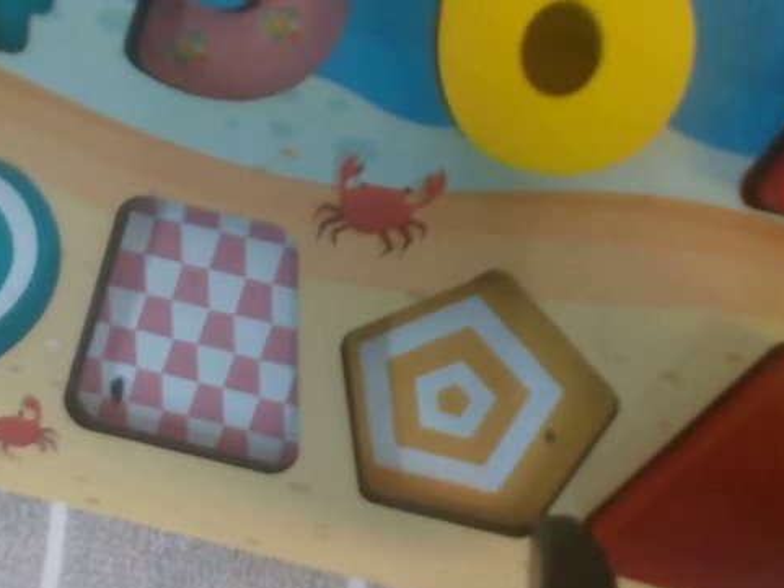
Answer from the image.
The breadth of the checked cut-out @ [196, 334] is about 1.2 inches.
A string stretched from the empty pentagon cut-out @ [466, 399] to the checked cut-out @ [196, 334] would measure 1.6 inches.
